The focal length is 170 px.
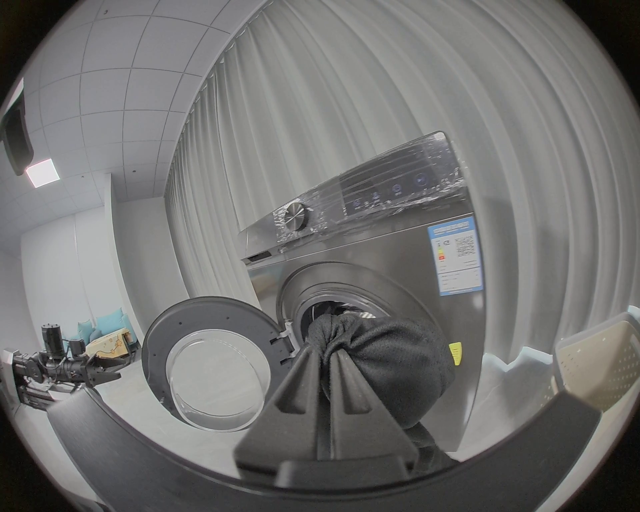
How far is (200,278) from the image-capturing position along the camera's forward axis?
2.237 metres

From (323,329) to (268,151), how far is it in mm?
1101

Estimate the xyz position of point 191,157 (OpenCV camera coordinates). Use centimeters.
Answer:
(-158.7, -121.9, 163.2)

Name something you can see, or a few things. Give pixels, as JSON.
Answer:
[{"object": "bunched cloth", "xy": [394, 366]}]

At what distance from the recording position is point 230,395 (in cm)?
36.4

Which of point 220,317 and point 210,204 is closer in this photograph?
point 220,317

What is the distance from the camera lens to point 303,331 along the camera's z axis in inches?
18.74

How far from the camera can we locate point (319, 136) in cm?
73.6

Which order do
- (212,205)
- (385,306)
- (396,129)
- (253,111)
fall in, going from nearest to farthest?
(385,306) → (396,129) → (253,111) → (212,205)

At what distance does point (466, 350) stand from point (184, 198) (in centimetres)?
300.9

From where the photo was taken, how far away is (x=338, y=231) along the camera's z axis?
12.23 inches

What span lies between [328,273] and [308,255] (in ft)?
0.189

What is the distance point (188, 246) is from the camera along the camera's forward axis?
90.57 inches

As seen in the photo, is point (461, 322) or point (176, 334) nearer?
point (461, 322)

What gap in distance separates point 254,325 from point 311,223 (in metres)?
0.330

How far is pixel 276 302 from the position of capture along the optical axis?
497 millimetres

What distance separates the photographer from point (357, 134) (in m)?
0.691

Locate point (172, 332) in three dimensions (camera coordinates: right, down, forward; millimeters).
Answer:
(-393, 202, 346)
